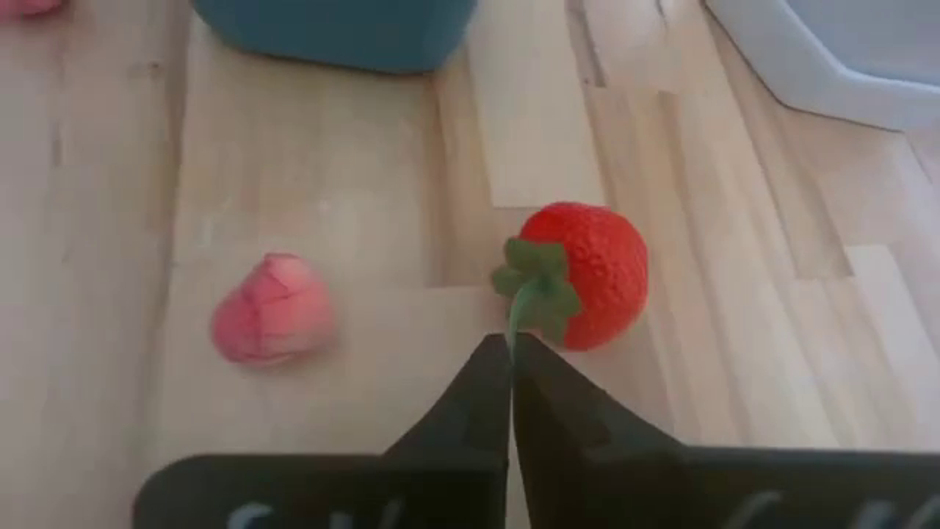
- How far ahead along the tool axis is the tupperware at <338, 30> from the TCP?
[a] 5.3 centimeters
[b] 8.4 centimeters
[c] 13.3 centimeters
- a
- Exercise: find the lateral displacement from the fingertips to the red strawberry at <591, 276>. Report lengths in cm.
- right by 2.0 centimeters
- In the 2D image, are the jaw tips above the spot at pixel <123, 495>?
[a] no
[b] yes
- b
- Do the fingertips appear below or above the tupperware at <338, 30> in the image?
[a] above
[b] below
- b
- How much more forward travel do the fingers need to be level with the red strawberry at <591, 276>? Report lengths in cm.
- 1.5 centimeters
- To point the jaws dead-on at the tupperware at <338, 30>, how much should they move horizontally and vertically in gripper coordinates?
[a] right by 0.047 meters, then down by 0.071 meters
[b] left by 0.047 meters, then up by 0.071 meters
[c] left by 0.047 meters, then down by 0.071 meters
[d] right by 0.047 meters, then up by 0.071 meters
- b
